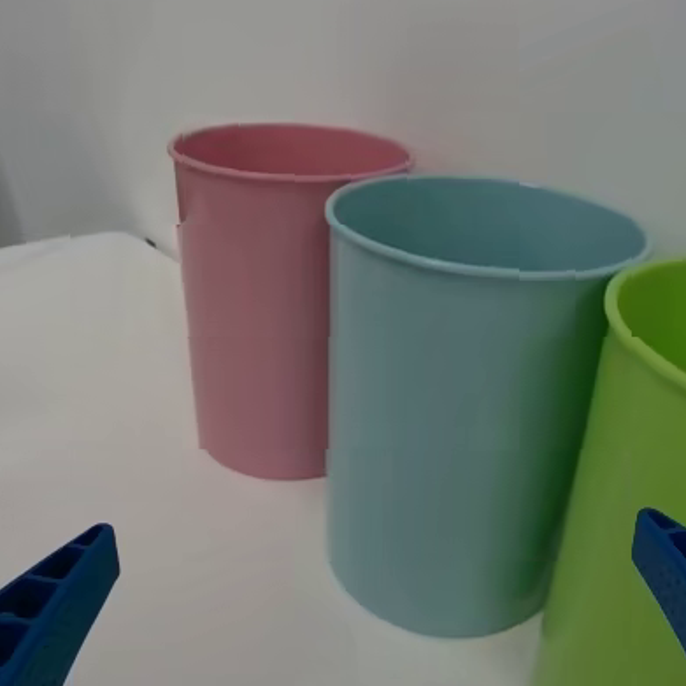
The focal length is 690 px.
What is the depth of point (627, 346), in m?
0.238
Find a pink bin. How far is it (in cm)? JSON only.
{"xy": [255, 237], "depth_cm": 41.0}
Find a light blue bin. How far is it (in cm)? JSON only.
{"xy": [465, 355], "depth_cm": 30.3}
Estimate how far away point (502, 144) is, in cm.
45.2
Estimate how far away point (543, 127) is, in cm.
42.5
